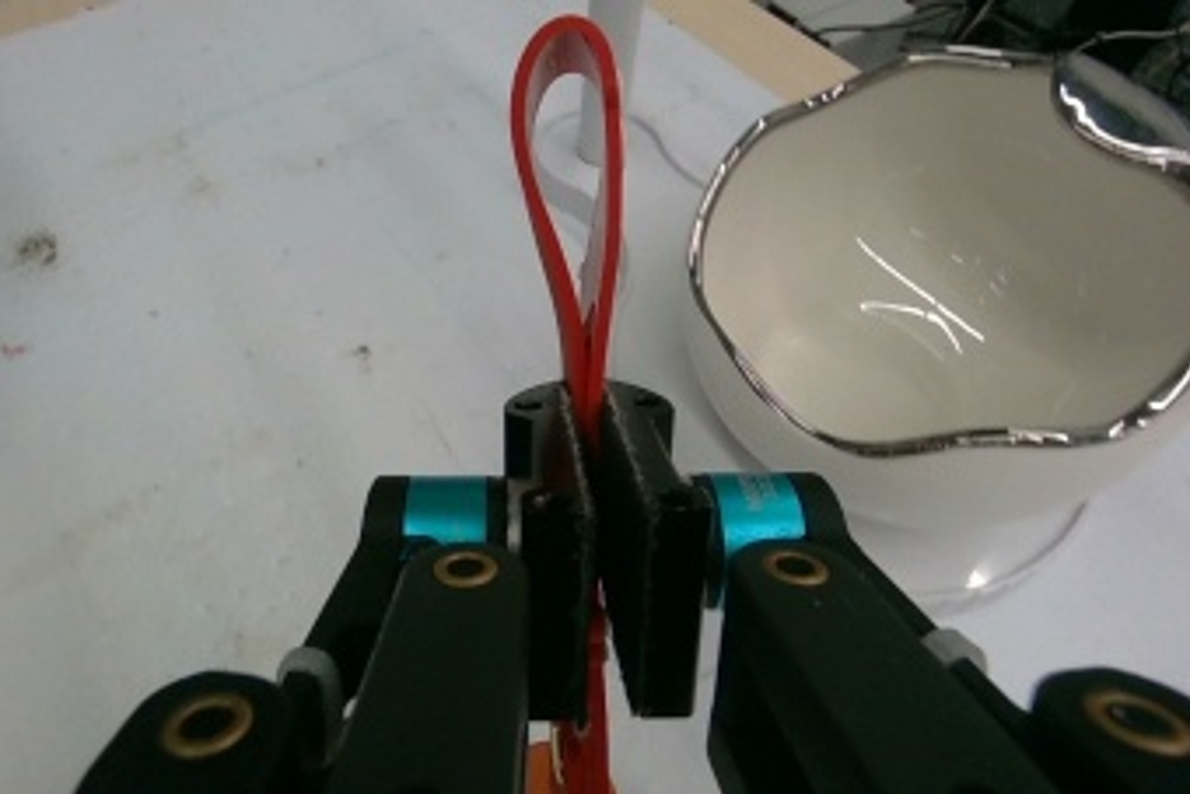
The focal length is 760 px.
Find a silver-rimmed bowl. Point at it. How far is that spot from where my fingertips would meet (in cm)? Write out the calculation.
Where the fingertips would meet: at (563, 463), depth: about 11.2 cm
Silver-rimmed bowl: at (971, 278), depth: about 24.3 cm
Ahead = object depth - fingertip depth = 24.3 - 11.2 = 13.1 cm
Right of the fingertips: about 14.1 cm
Down from the fingertips: about -5.2 cm
Distance = sqrt(ahead^2 + right^2 + down^2) = sqrt(13.1^2 + 14.1^2 + (-5.2)^2) = 19.9 cm
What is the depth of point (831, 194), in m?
0.24
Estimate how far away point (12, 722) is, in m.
0.22
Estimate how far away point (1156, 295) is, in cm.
18.4
